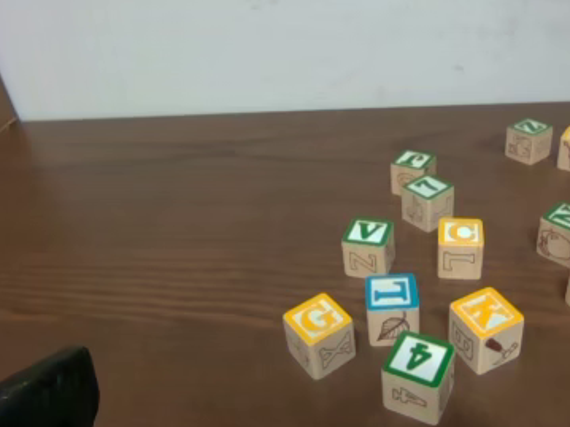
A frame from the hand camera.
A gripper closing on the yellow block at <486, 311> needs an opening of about 0.03 meters.
